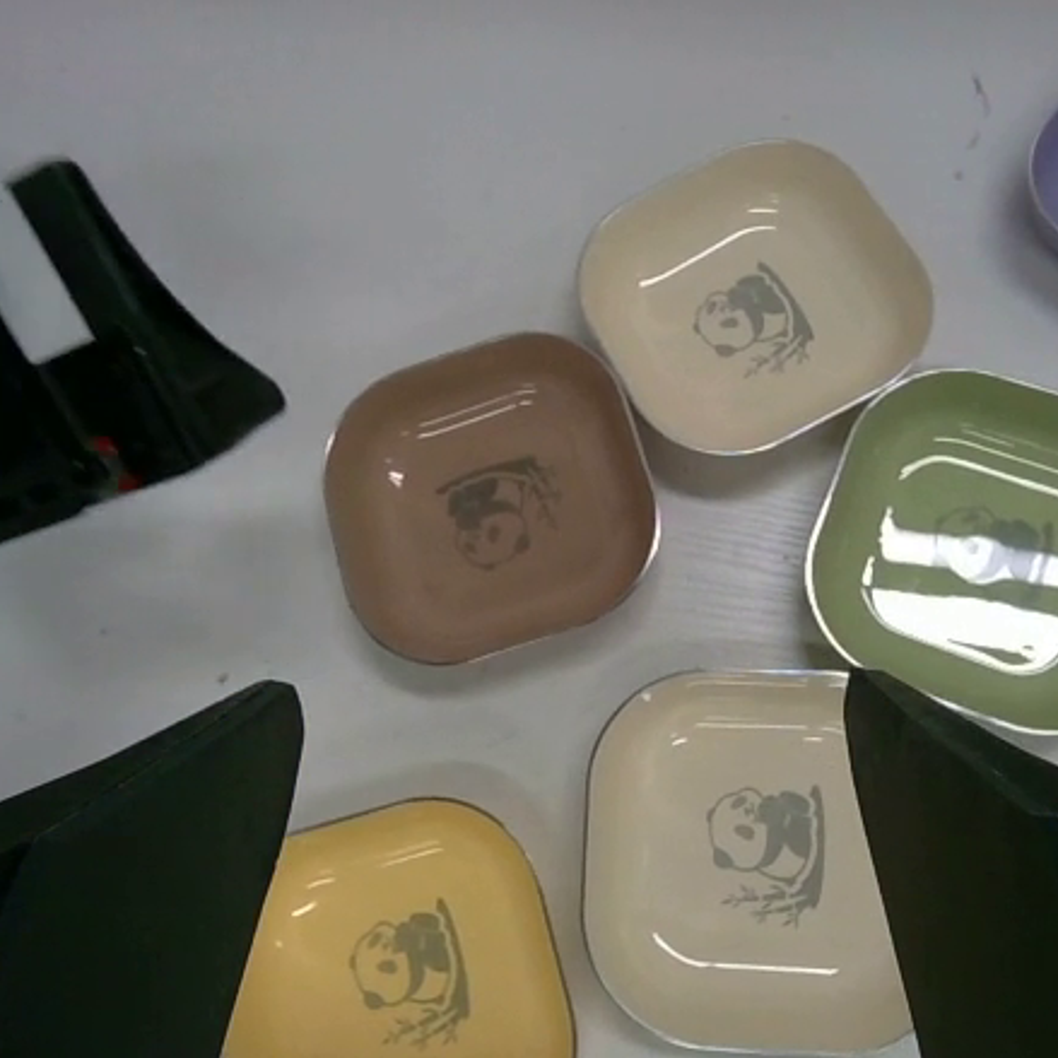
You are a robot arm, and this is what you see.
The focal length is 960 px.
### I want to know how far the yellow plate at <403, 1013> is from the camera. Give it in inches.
approximately 15.6in

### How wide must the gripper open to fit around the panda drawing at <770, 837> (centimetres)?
approximately 4.5cm

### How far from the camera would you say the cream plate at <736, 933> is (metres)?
approximately 0.391m

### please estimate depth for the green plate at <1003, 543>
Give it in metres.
approximately 0.417m

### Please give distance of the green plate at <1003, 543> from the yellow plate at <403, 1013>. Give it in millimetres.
approximately 326mm

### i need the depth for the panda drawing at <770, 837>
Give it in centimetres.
approximately 40.0cm

